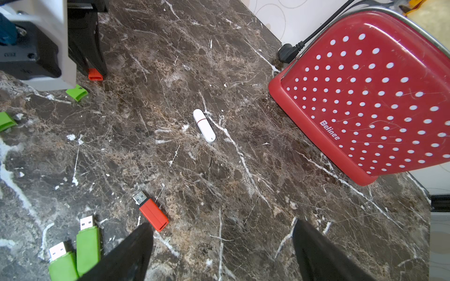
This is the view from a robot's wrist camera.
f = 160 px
Q1. Which is safer from a crop that removes the top part of the photo, the uncapped red usb drive at pixel 152,212 or the capped white drive at pixel 204,125?
A1. the uncapped red usb drive

Q2. If you ran np.flipud on the photo, which side would the uncapped red usb drive at pixel 152,212 appear on, left or right?
A2. left

